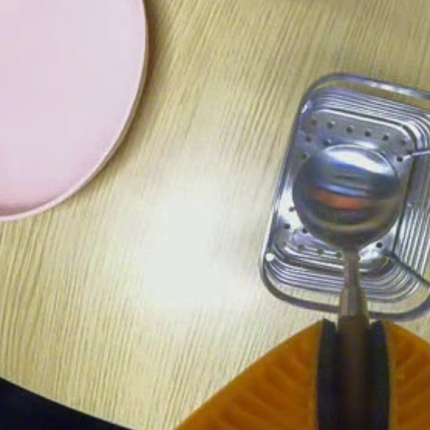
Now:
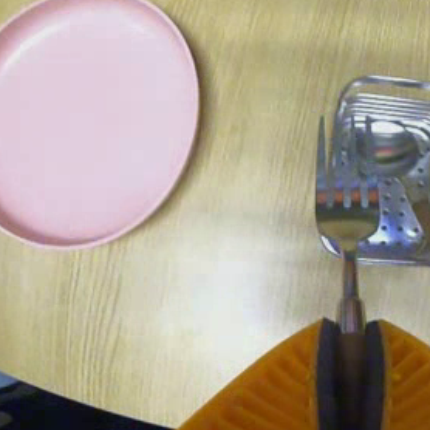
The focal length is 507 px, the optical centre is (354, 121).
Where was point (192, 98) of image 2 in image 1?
[139, 49]
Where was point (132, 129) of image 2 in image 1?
[69, 86]
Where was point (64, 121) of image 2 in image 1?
out of view
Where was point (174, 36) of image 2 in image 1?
out of view
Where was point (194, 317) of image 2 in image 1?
[115, 307]
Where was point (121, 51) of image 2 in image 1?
out of view
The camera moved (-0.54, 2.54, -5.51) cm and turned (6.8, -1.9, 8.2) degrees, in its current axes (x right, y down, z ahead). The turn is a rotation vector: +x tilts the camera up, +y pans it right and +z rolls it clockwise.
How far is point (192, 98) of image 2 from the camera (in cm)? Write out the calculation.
In image 1: (139, 49)
Lens distortion: too large to triangulate
Estimated depth ≈ 32.1 cm
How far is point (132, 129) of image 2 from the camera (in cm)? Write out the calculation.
In image 1: (69, 86)
Lens distortion: too large to triangulate
Estimated depth ≈ 32.4 cm
